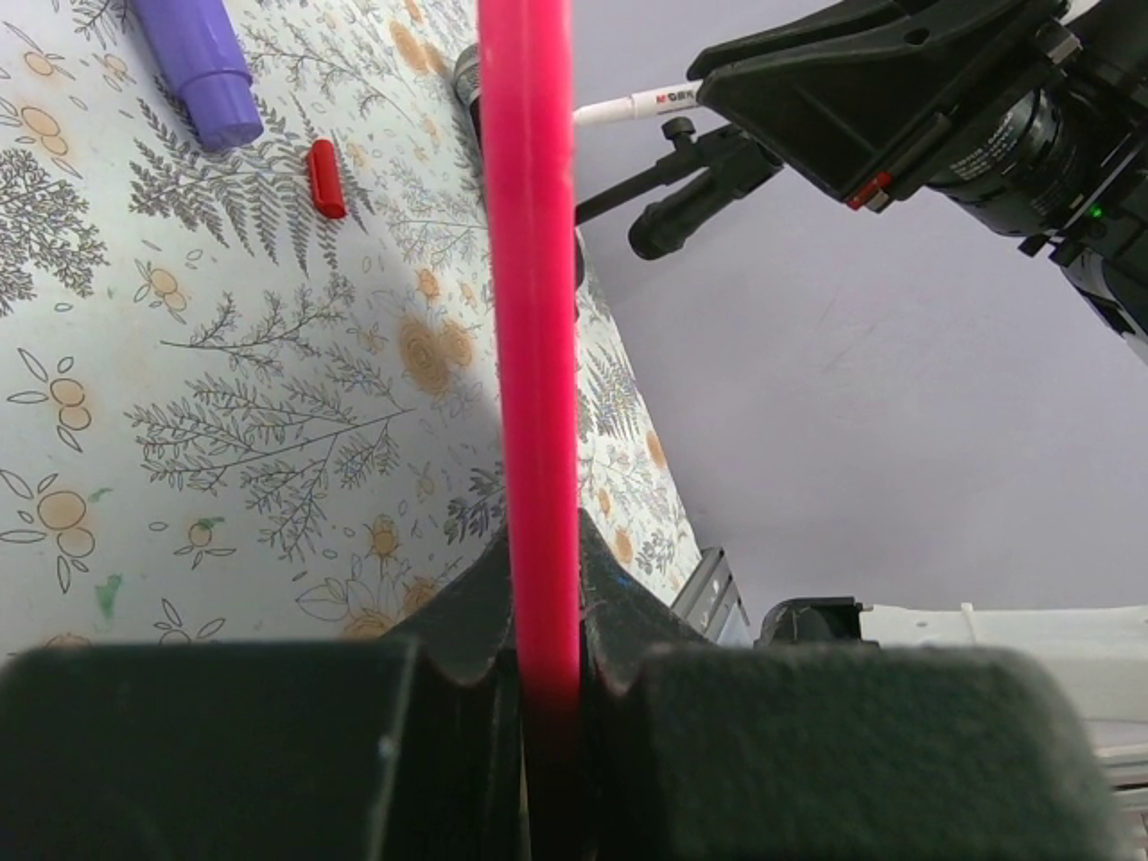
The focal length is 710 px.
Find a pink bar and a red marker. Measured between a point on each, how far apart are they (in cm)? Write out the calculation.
Pink bar: at (524, 34), depth: about 4.9 cm
Red marker: at (325, 165), depth: about 34.9 cm
Offset across the image: about 15.7 cm
Depth offset = 34.9 - 4.9 = 30.0 cm
Total distance = sqrt(offset across the image^2 + depth offset^2) = sqrt(15.7^2 + 30.0^2) = 33.9 cm
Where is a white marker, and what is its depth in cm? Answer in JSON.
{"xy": [668, 99], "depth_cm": 28.1}
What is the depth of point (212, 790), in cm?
3.1
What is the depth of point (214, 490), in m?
0.242
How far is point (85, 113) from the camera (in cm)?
24.5
